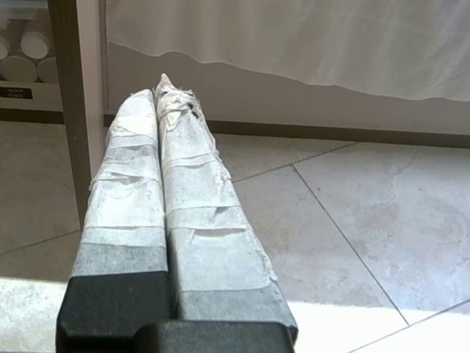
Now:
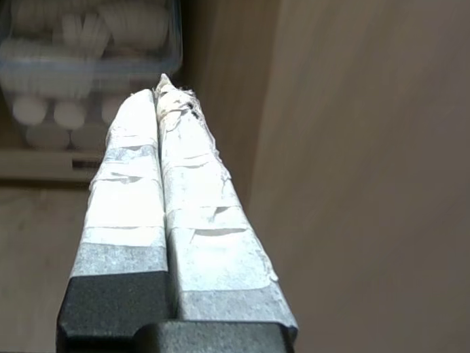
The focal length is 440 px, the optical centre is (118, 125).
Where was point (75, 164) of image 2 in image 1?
[1, 91]
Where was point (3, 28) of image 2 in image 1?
out of view
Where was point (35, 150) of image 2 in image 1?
out of view
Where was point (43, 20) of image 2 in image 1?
out of view
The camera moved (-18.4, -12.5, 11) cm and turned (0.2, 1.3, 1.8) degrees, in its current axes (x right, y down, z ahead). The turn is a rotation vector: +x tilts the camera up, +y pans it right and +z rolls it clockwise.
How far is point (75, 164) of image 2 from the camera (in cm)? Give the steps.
Match in image 1: (1, 91)
Lens distortion: small
Without the rotation = (1, 91) rotated by (-0.2, -1.3, -1.8) degrees = (-11, 96)
Disparity in x = -11 − 75 = -86 px
Pixels from centre = -11 − 118 = -129 px
Depth = (focal length × move right − pixels from centre × move ahead) / disparity = (440 × (-18.4) − (-129) × 11) / (-86) = (-8096 − (-1419)) / (-86) = -6677 / (-86) = 77.6 cm
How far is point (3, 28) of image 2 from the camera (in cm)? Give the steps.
Match in image 1: out of view, so can't triangulate
Depth by eye ≈ 71.2 cm
